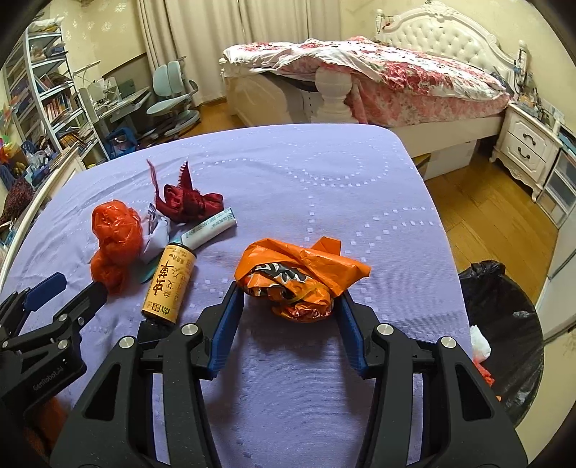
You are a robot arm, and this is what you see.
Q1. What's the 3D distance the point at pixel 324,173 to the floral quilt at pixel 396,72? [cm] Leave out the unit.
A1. 59.2

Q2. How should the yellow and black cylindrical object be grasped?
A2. Across its sides, around the middle.

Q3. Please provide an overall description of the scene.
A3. The photograph shows a bedroom in which black gripper fingers are positioned over a surface with a pale purple covering, where several crumpled wrappers and cylindrical items lie. A bin with a black liner stands to the right. A bed with a red and white patterned cover, a white nightstand, a desk chair and shelving are visible in the background.

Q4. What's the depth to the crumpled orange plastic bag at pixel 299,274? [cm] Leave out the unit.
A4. 9.9

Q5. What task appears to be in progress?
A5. Clearing discarded items from the table.

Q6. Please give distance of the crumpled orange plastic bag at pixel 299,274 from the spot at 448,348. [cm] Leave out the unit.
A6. 7.3

